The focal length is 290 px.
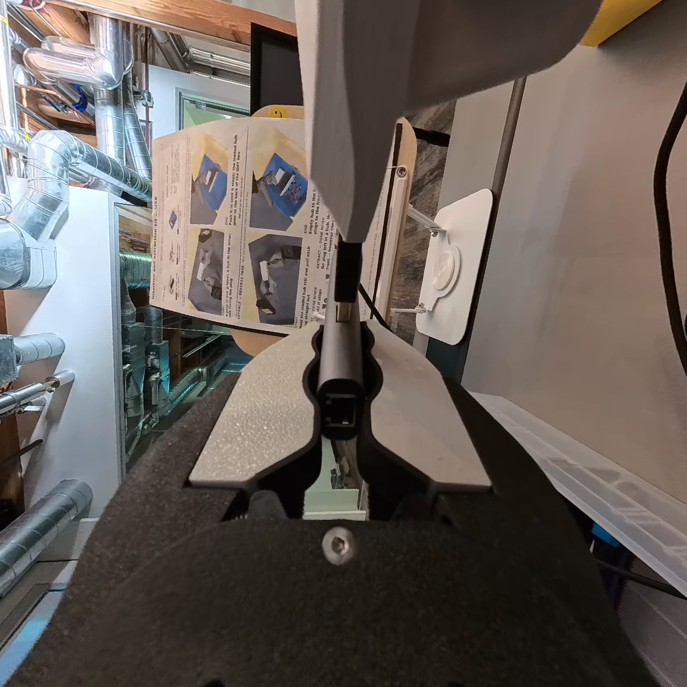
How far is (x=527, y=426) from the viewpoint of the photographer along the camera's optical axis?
0.855 feet

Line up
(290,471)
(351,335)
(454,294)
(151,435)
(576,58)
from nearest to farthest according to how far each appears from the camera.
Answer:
(290,471) < (351,335) < (576,58) < (454,294) < (151,435)

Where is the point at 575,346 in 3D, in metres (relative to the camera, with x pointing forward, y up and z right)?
(0.263, -0.003, 0.212)

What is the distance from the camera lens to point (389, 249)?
36.1 centimetres

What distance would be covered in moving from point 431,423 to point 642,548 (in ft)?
0.44

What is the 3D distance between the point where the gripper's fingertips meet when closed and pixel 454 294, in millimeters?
364

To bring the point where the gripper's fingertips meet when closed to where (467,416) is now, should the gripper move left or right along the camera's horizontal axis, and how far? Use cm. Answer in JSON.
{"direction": "right", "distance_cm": 3.5}

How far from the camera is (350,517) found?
3.01m

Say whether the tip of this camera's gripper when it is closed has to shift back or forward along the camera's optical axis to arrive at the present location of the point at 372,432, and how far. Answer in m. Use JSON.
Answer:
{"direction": "back", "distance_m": 0.070}

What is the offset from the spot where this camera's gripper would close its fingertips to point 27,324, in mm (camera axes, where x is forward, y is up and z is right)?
(2171, 145, -2538)

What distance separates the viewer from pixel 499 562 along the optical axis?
48 mm

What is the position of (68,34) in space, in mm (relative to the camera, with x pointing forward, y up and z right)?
(2341, 2509, -2236)

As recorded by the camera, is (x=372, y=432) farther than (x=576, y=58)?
No

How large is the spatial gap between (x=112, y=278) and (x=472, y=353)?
2.91m

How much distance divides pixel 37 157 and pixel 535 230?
3.02 m

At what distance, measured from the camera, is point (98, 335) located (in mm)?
2422

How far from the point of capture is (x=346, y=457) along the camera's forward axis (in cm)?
411.8

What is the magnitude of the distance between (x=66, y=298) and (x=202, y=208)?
2.78 meters

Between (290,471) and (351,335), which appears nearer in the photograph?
(290,471)

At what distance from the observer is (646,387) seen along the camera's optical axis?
8.25 inches

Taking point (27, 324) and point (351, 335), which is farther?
point (27, 324)

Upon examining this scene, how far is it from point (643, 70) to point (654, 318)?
0.656ft

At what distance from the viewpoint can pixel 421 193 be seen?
2339 millimetres

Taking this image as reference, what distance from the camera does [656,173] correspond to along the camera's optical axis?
0.692 ft

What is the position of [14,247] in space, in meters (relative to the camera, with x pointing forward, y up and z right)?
(1.916, 0.641, -2.189)

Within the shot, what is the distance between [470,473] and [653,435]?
0.777ft

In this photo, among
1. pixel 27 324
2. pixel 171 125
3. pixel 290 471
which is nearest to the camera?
pixel 290 471
